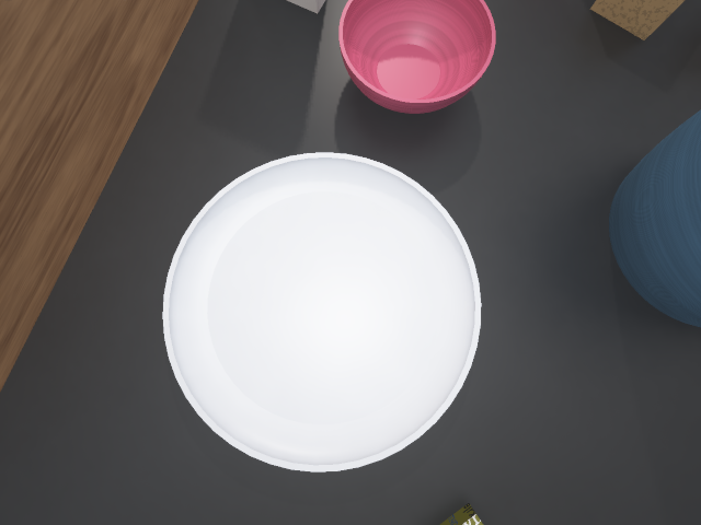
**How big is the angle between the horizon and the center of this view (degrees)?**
80°

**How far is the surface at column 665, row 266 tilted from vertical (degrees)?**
7°

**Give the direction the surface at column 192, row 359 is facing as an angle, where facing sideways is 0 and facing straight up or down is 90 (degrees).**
58°

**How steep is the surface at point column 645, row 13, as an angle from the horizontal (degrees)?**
90°

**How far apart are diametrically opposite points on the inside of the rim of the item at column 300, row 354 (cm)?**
26.1 cm

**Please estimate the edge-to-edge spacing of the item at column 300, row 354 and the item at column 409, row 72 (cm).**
4.8 cm

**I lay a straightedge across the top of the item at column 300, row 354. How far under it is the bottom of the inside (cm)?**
1.8 cm

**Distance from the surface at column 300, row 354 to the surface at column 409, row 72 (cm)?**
29.7 cm

